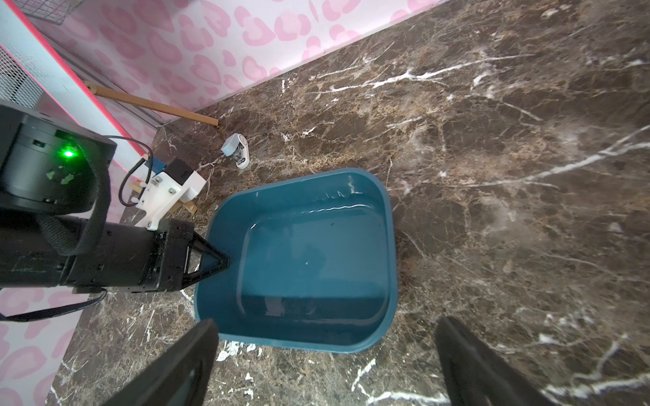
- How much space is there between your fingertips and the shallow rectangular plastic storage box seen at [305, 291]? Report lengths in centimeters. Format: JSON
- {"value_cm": 20.4}
